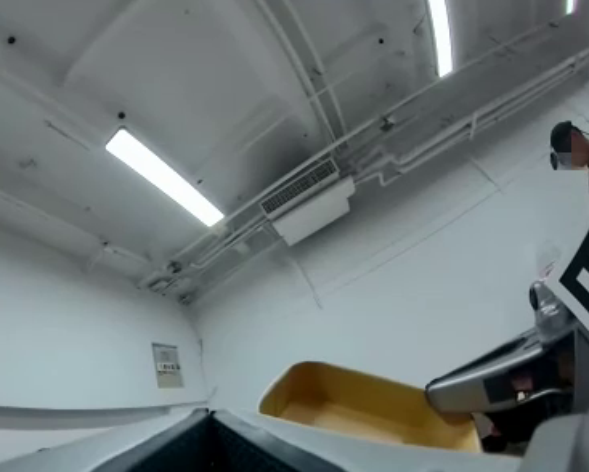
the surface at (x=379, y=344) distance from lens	8.5 feet
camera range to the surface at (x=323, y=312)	9.6 feet
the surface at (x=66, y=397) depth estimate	3.4 feet
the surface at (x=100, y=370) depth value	4.9 feet
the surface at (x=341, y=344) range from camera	8.8 feet
